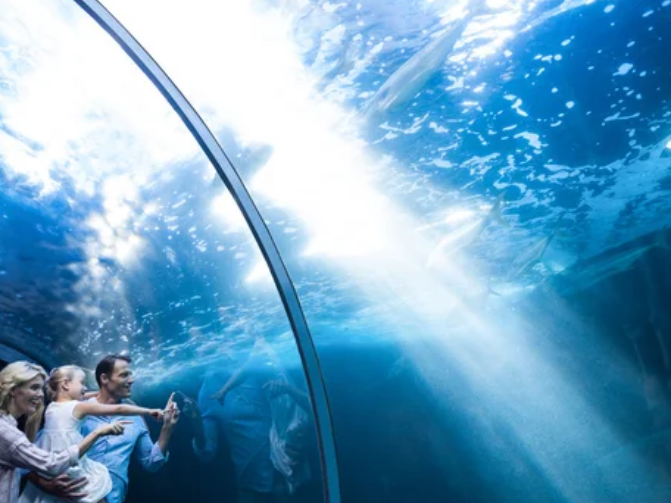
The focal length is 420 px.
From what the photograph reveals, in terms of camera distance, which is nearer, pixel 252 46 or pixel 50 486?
pixel 50 486

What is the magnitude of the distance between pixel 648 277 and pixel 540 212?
30.8 feet

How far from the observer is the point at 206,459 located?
1434cm

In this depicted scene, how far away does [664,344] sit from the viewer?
62.7 ft

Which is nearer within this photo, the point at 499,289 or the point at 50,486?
the point at 50,486

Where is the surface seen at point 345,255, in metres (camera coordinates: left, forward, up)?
(-0.30, 14.04, -0.14)

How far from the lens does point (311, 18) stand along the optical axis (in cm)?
649

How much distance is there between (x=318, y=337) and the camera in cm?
2155

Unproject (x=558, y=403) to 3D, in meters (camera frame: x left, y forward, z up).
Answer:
(-15.55, 29.61, -10.70)

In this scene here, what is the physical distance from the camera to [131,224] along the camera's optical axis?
8.01 metres

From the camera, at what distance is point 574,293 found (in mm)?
21891

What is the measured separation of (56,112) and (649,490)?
3017cm

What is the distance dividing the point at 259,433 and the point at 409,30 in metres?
11.8

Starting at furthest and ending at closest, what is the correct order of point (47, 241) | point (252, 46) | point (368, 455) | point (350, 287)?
point (368, 455), point (350, 287), point (47, 241), point (252, 46)

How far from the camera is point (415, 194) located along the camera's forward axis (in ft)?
39.2

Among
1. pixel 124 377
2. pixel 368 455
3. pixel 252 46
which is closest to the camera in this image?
pixel 124 377

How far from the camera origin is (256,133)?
272 inches

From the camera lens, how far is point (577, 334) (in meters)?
23.5

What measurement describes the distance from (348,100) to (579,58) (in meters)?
4.95

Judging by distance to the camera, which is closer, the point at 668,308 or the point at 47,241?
the point at 47,241

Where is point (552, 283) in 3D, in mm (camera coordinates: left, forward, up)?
(-10787, 21289, -1607)

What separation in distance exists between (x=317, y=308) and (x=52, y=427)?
14.8 m

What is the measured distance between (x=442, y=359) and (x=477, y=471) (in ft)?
32.5
